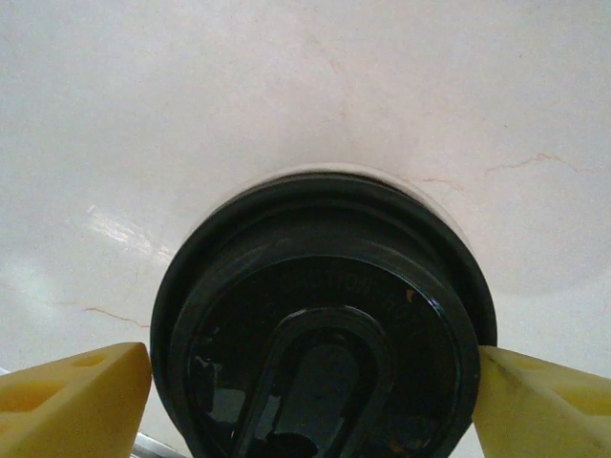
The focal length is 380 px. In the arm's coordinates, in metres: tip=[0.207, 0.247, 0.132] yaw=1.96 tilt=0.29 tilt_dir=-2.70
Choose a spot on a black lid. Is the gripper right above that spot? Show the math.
Black lid: pixel (325, 287)
Spot straight below the gripper: (309, 363)
Offset right in the picture ≈ 0.003 m
Offset up in the picture ≈ 0.024 m
Picture right, in the arm's axes = (cos(yaw), sin(yaw)) = (cos(1.96), sin(1.96)) = (-0.379, 0.925)
Picture up, in the arm's axes = (-sin(yaw), cos(yaw)) = (-0.925, -0.379)
Move = offset right × picture right + offset up × picture up = 0.003 × (-0.379, 0.925) + 0.024 × (-0.925, -0.379) = (-0.023, -0.006) m
Goal = tip + move = (0.207, 0.247) + (-0.023, -0.006) = (0.184, 0.241) m
Distance to move = √((-0.023)² + (-0.006)²) = 0.024 m
Lined up (within 0.02 m)? 0.024 ≥ 0.02, so no
